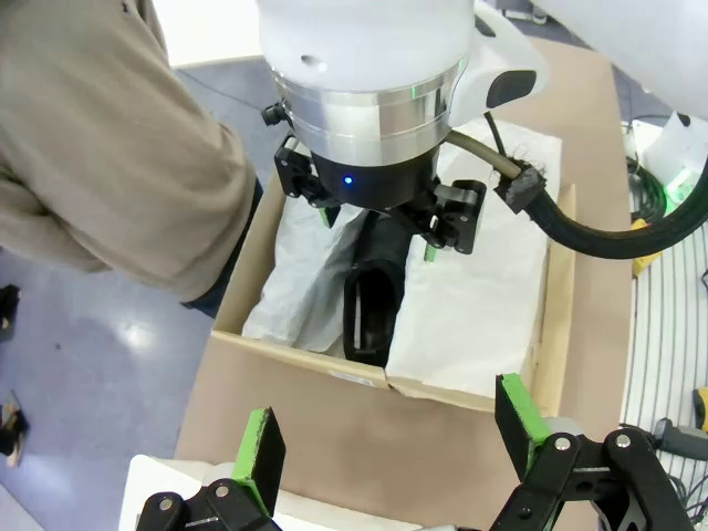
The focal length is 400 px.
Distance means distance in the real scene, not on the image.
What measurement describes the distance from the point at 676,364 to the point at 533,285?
0.420 meters

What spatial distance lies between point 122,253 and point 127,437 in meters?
1.365

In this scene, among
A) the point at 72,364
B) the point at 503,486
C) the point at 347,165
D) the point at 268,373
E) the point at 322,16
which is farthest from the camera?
the point at 72,364

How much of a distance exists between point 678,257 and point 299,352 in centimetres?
71.7

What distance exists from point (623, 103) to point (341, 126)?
221.9cm

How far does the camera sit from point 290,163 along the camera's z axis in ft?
0.801

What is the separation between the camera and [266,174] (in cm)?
176.5

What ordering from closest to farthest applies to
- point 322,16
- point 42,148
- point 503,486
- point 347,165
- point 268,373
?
point 322,16
point 347,165
point 42,148
point 503,486
point 268,373

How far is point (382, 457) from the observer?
0.470 m

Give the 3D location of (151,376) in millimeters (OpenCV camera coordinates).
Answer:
(-896, 383, 1508)

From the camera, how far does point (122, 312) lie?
163.5 cm

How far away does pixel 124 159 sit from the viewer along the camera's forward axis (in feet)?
1.330

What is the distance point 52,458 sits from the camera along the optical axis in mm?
1440

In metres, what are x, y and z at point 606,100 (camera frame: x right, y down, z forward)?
(0.464, -0.353, 0.602)

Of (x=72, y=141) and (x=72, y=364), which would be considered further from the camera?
(x=72, y=364)

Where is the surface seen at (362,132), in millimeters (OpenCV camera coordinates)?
(0, -61, 150)

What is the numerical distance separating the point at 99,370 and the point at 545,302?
184.7cm

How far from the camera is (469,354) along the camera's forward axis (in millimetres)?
386

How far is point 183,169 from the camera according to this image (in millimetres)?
492

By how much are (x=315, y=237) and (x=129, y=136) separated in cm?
26.4

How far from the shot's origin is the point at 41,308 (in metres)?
1.740

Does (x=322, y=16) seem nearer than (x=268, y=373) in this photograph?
Yes

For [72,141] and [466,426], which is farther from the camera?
[466,426]
